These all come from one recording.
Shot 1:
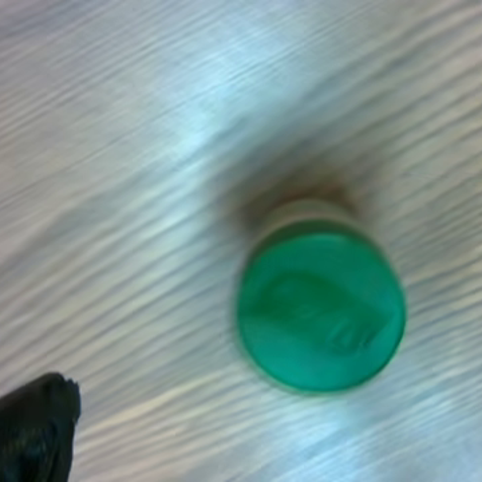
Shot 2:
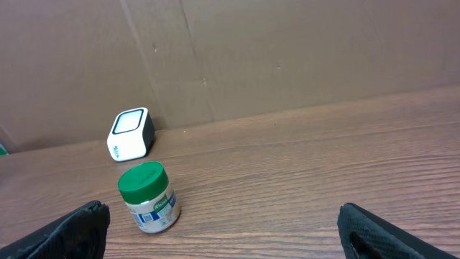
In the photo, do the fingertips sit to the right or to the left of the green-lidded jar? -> Right
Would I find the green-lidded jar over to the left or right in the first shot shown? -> Right
